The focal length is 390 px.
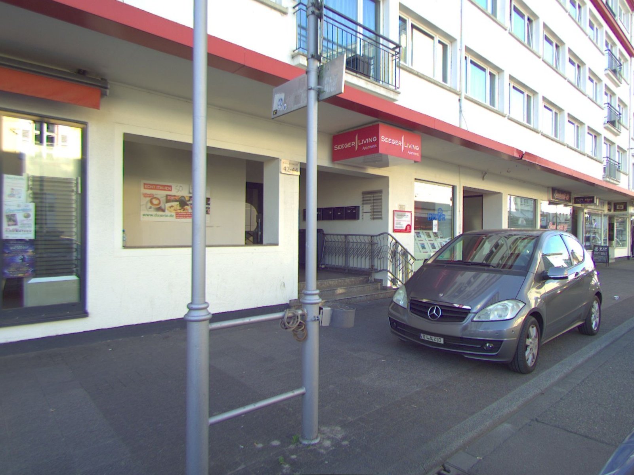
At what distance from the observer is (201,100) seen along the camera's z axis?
2.26m

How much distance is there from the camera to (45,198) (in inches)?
197

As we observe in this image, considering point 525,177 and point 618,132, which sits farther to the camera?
point 618,132

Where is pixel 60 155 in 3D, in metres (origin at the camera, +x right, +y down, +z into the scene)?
(-3.23, -1.00, 5.09)

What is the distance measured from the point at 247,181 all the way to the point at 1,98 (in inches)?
252

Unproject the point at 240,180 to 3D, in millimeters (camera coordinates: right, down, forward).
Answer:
(-2042, -1463, 10612)

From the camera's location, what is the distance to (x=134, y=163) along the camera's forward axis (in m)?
7.38

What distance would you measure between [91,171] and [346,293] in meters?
5.05

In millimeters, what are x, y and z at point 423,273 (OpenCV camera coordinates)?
(1423, 464, 5177)

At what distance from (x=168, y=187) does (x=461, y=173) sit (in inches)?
304

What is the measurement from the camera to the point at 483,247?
6497 mm

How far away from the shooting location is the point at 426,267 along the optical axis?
5346mm

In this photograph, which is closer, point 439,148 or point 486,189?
point 439,148

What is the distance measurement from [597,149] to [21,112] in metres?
24.6

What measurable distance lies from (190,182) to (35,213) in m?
3.37

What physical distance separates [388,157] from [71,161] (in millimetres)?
4993

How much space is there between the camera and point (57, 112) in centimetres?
488

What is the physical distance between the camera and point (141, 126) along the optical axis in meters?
5.49

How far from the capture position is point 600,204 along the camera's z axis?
19555 mm

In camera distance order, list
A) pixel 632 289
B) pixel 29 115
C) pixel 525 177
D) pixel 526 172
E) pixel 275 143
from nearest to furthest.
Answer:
1. pixel 29 115
2. pixel 275 143
3. pixel 632 289
4. pixel 526 172
5. pixel 525 177

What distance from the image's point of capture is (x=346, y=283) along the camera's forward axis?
869cm

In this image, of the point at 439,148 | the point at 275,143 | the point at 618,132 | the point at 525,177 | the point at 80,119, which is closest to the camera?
the point at 80,119

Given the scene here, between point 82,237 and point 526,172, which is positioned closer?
point 82,237
